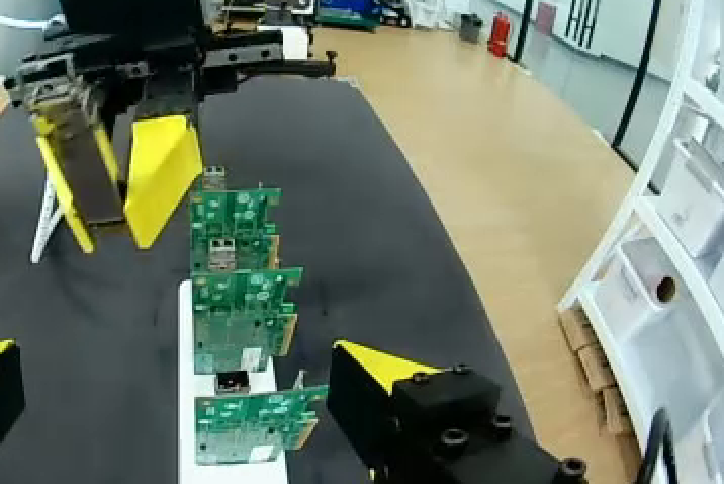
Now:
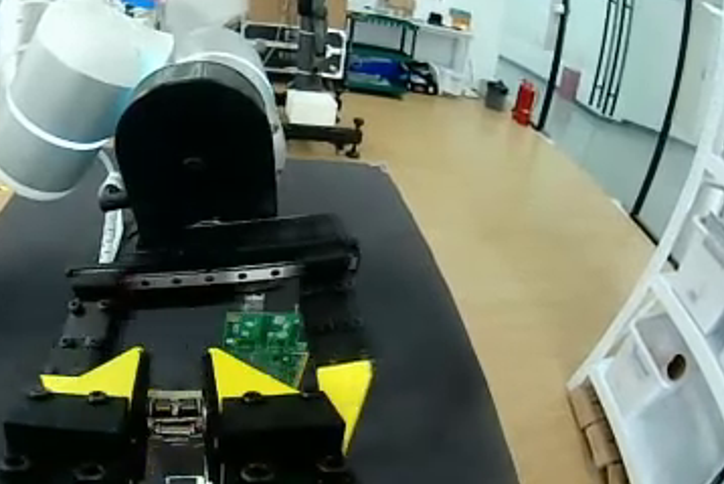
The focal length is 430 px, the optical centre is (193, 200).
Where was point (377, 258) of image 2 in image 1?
[355, 170]
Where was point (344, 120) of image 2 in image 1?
[317, 54]
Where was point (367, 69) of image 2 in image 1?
[337, 4]
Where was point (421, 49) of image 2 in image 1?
out of view
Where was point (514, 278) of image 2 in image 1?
[497, 203]
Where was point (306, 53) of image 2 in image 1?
out of view
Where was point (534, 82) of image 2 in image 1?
[509, 14]
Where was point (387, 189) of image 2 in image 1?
[359, 104]
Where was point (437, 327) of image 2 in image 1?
[416, 227]
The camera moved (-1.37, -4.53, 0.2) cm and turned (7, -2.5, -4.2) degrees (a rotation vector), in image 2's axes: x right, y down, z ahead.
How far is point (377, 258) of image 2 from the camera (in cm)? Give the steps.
Same point in image 1: (355, 170)
Lens distortion: too large to triangulate
Depth: about 55.8 cm
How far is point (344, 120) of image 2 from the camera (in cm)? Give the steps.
Same point in image 1: (317, 54)
Lens distortion: too large to triangulate
Depth: about 298.9 cm
